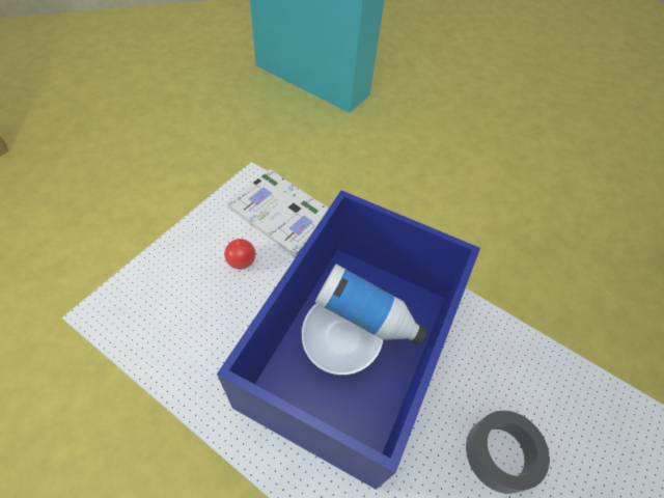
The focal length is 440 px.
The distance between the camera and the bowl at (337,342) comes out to 73.3 cm.
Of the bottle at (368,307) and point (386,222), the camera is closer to the bottle at (368,307).
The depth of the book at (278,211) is 95.1 cm.
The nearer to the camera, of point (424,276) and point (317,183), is point (424,276).
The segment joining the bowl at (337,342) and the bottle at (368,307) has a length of 12.3 cm.
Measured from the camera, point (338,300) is 64.3 cm away.
